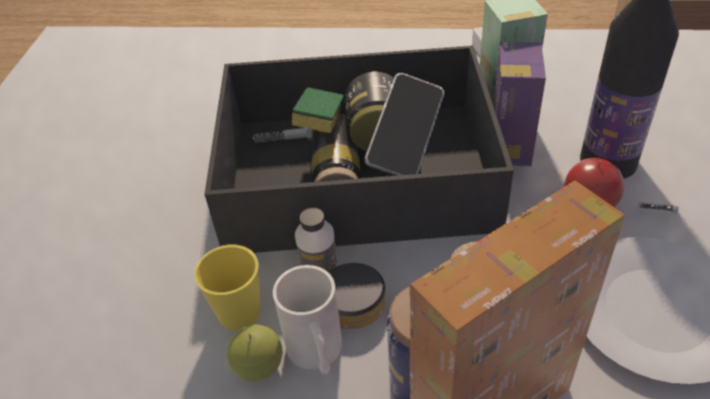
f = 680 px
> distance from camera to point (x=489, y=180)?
Roughly 87.8 centimetres.
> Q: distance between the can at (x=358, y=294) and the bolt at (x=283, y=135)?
Roughly 36.4 centimetres.
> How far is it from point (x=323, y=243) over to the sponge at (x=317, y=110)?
Roughly 22.4 centimetres.
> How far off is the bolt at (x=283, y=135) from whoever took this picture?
Roughly 110.9 centimetres.
